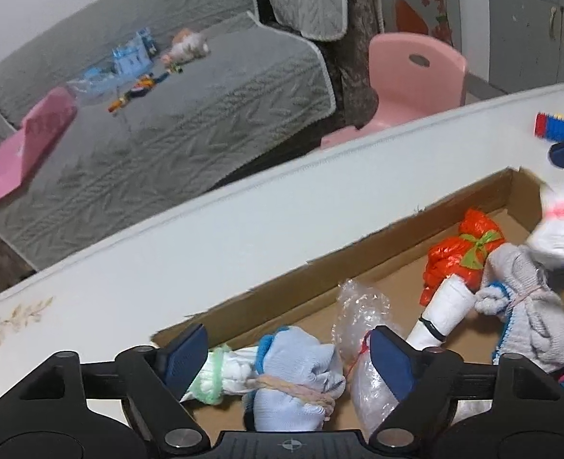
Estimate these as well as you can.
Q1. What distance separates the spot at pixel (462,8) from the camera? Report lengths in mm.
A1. 1105 mm

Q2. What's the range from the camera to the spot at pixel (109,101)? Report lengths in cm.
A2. 99.7 cm

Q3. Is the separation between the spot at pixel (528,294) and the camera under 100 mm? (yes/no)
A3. No

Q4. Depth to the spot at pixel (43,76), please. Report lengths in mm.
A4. 1116 mm

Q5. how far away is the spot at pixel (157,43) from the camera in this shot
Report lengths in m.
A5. 1.195 m

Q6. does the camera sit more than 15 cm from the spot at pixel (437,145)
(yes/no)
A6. Yes

